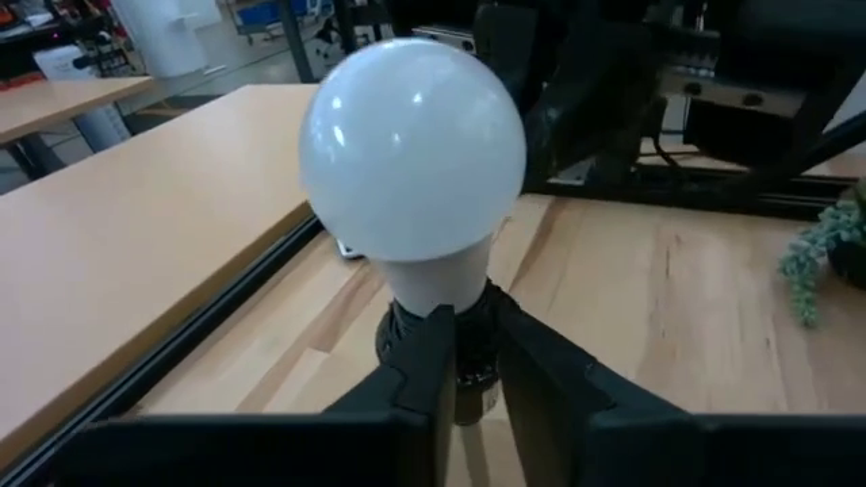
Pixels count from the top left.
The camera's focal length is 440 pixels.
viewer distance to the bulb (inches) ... 3.3
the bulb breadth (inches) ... 1.8
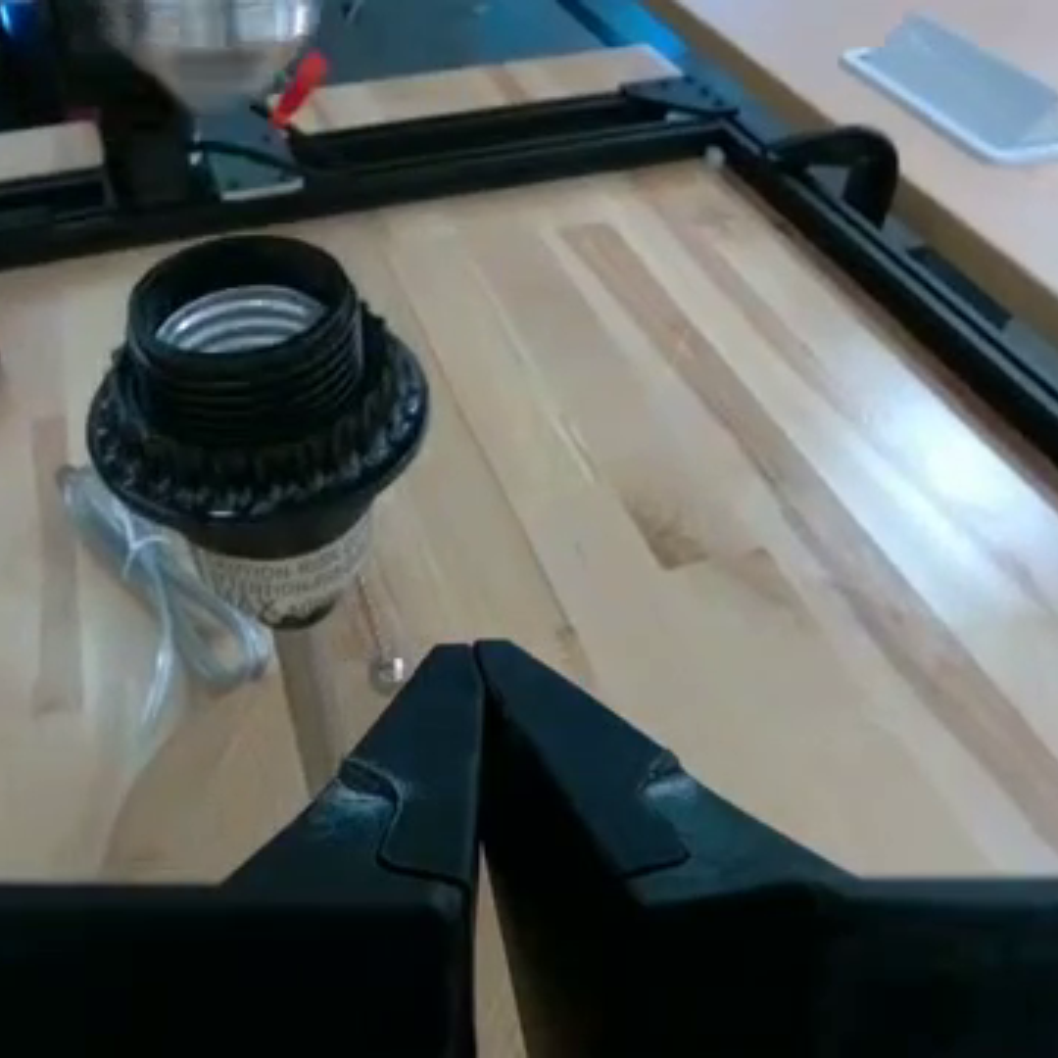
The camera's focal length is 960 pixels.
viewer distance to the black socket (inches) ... 5.2
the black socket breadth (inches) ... 1.7
